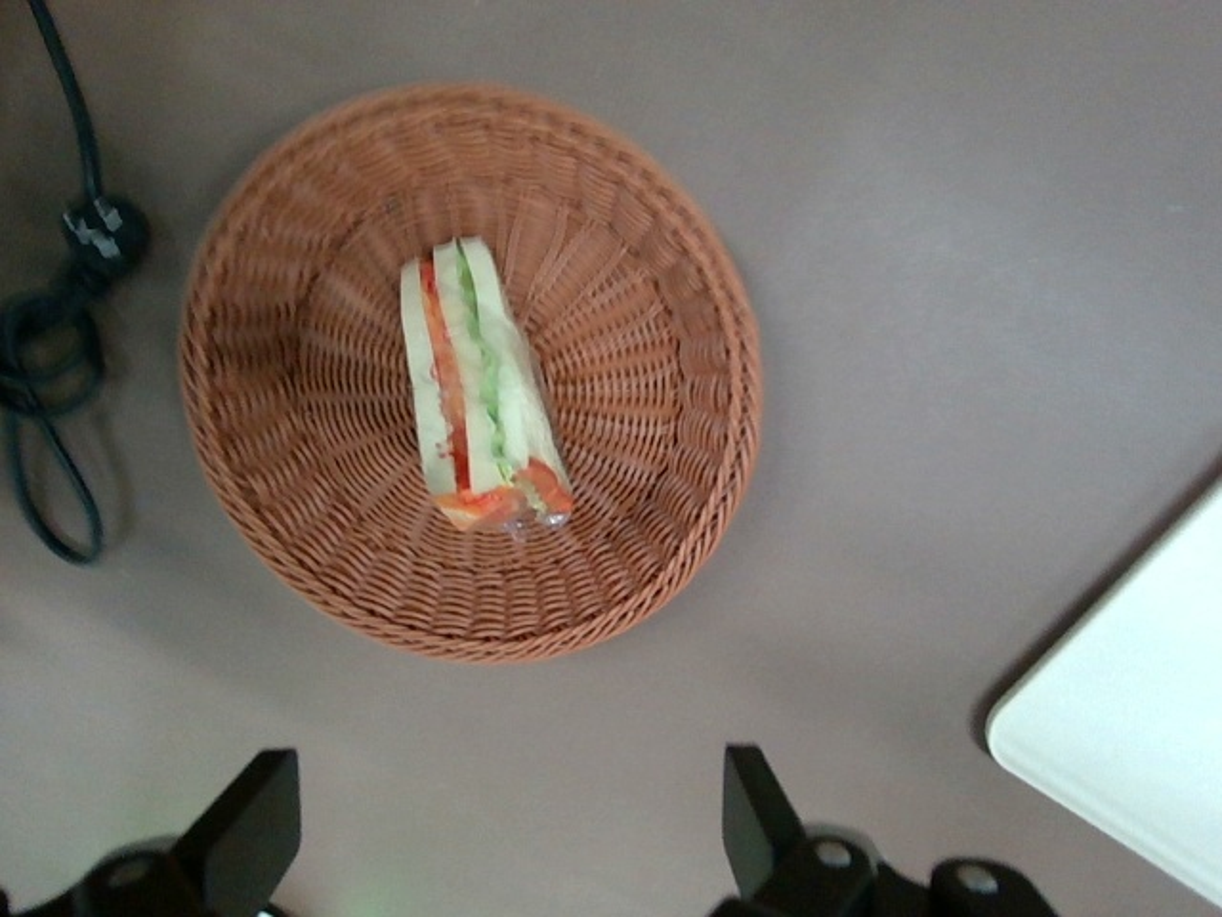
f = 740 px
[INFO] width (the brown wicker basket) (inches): 11.3
